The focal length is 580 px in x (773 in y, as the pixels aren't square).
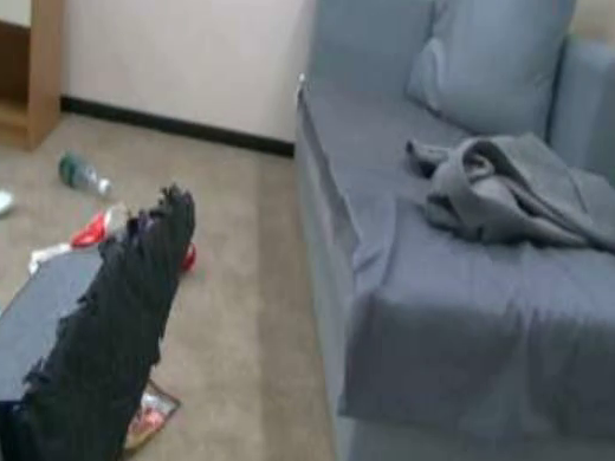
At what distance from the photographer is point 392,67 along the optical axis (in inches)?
78.25

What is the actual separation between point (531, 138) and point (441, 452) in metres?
0.560

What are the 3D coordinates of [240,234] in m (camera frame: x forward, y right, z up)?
(1.607, -0.173, -0.008)

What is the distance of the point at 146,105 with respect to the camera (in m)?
2.122

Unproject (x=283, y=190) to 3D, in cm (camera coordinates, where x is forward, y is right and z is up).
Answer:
(194.5, -7.1, 10.0)

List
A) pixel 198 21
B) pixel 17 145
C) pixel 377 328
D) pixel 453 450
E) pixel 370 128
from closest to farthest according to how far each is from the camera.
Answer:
pixel 377 328 < pixel 453 450 < pixel 370 128 < pixel 17 145 < pixel 198 21

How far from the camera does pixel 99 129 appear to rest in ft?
6.654

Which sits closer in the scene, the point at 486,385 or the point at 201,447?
the point at 486,385

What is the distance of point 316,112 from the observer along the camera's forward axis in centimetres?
149.6

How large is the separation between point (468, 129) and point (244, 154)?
857 millimetres

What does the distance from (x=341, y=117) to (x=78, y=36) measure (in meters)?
1.048

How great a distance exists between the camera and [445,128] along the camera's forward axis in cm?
164.1

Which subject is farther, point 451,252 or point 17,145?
point 17,145

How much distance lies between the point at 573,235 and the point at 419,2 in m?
1.123

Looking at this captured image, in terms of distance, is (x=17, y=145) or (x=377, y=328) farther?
(x=17, y=145)

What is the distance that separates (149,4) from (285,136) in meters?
0.579

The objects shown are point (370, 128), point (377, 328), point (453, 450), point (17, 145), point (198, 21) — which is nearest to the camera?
point (377, 328)

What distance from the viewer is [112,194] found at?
5.405 ft

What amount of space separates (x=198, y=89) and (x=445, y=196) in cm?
139.2

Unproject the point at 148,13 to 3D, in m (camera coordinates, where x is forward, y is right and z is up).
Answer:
(2.042, -0.533, 0.560)

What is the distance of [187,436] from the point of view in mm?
953

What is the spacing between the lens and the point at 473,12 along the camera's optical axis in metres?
1.705

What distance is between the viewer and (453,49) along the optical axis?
5.741 ft
